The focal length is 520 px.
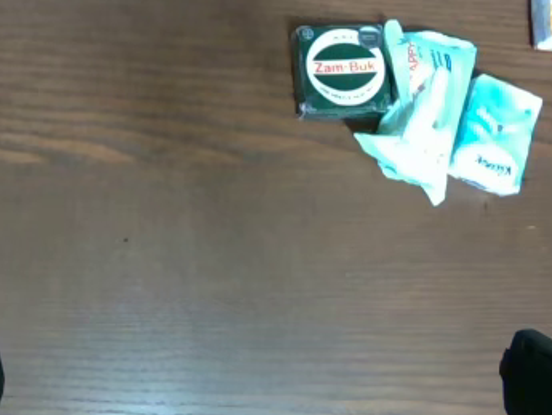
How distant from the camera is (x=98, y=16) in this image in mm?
363

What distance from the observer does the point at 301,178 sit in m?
0.374

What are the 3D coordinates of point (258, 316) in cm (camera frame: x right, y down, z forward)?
(-1.3, 7.4, 35.9)

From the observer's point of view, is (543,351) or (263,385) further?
(263,385)

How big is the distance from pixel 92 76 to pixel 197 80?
0.075 meters

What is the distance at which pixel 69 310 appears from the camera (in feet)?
1.116

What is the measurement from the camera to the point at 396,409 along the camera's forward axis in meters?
0.367

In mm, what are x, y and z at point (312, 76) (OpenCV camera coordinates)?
(25, -91, 356)

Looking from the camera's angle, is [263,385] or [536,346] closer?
[536,346]

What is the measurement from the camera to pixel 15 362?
1.088 ft

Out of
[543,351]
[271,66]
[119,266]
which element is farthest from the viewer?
[271,66]

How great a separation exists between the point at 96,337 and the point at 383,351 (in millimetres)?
195

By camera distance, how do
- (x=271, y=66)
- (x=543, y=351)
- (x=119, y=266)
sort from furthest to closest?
1. (x=271, y=66)
2. (x=119, y=266)
3. (x=543, y=351)

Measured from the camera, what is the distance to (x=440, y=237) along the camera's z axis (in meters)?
0.385

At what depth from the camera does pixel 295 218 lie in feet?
1.214

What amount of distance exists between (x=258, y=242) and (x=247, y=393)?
10.0 centimetres

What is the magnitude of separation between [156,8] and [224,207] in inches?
6.10

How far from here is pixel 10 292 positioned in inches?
13.20

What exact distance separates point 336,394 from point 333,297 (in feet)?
0.213

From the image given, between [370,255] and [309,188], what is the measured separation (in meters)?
0.064

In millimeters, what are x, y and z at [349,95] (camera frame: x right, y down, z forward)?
(51, -78, 360)

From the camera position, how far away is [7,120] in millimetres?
345

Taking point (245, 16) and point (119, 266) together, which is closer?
point (119, 266)
